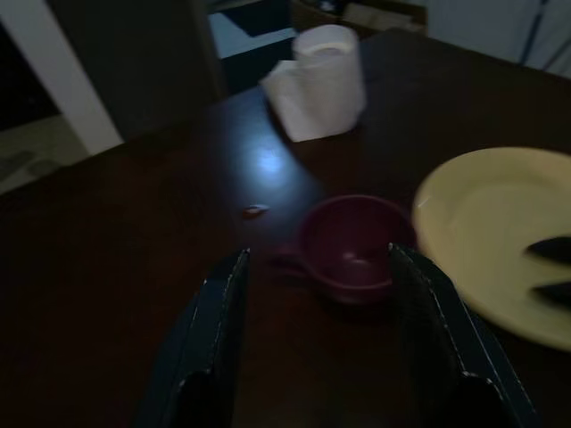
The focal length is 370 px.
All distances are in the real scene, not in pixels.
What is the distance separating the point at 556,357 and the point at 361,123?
31.4 centimetres

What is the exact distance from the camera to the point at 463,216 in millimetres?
324

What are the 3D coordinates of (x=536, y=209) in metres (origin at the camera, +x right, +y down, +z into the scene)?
(0.219, -0.004, 0.319)

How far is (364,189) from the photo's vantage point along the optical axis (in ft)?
1.221

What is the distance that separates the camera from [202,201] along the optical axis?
0.394 metres

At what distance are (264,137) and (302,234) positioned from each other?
0.222 metres

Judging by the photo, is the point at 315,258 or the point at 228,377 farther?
the point at 315,258

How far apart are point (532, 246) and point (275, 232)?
214 millimetres

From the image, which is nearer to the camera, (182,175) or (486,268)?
(486,268)

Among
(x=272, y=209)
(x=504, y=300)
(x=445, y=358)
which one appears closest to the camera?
(x=445, y=358)

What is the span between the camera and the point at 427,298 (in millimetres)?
81

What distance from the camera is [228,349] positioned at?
7.7 centimetres

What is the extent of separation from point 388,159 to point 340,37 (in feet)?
0.496

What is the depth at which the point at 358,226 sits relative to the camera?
0.302m

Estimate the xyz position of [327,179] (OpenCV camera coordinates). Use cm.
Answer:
(4.5, -3.6, 39.3)

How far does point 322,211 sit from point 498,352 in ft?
0.744

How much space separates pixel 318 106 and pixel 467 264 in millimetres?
241

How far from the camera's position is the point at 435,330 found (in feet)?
0.249

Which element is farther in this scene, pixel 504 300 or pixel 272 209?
pixel 272 209

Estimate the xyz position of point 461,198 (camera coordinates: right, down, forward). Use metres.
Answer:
(0.162, -0.014, 0.336)

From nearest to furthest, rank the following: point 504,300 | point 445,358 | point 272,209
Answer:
point 445,358 < point 504,300 < point 272,209

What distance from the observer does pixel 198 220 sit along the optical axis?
373 mm

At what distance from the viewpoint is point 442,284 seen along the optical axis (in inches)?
3.26
